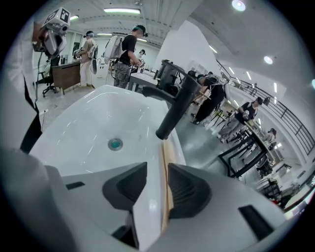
the stick at pixel [165, 167]–the faucet at pixel [177, 108] distance: 14.5 cm
depth reading for the stick at pixel [165, 167]: 16.4 cm
which nearer pixel [208, 113] or the faucet at pixel [177, 108]: the faucet at pixel [177, 108]
